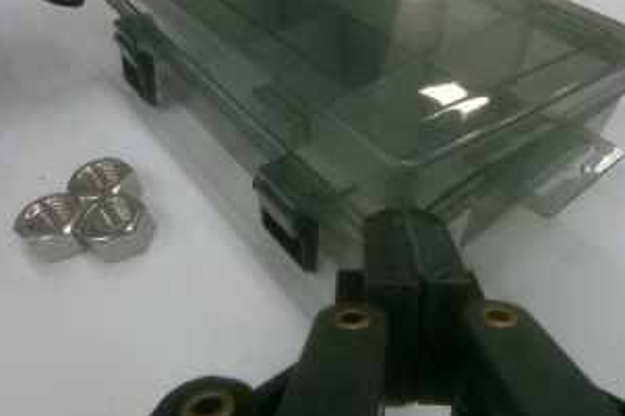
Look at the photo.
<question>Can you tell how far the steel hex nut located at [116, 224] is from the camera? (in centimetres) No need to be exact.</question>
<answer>15</answer>
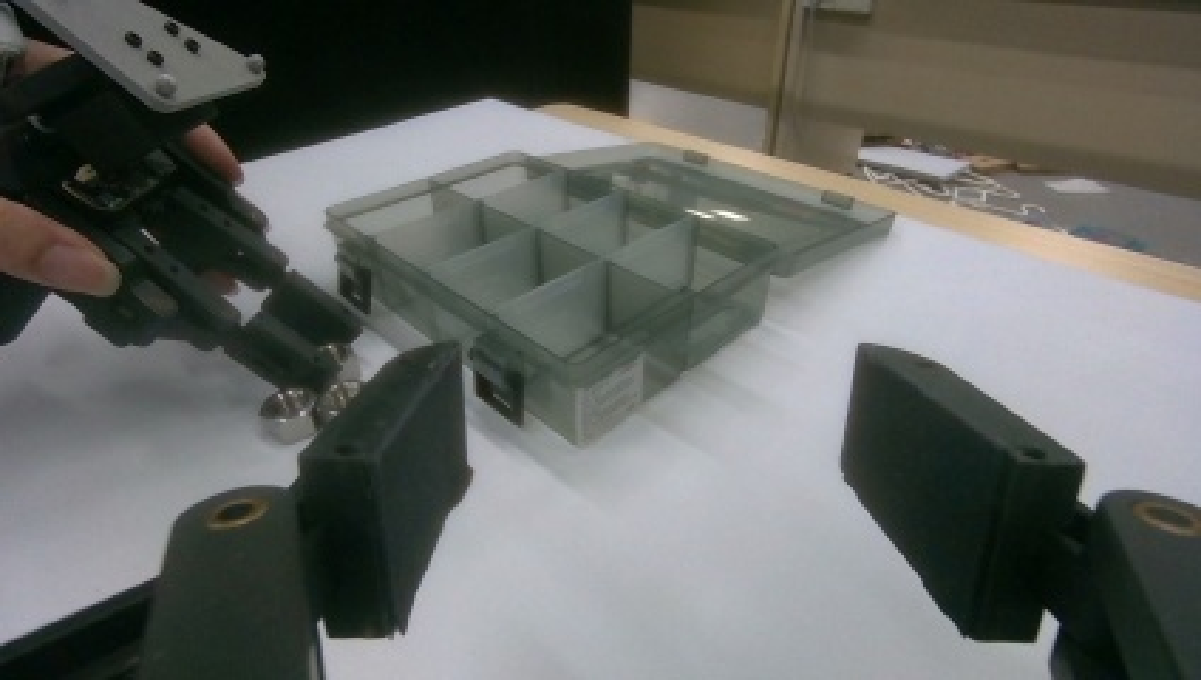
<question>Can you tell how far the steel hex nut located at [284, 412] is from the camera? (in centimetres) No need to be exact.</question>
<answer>24</answer>
